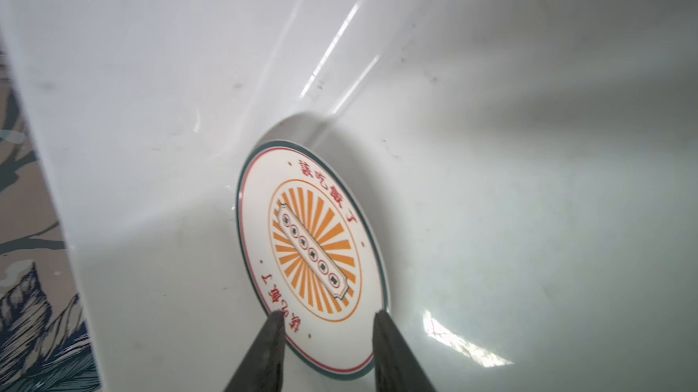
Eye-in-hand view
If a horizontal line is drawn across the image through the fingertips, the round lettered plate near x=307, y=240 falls above it.
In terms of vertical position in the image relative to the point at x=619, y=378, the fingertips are further up.
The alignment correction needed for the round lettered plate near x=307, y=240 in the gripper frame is 15 mm to the left and 54 mm down.
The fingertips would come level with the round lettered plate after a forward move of 105 mm.
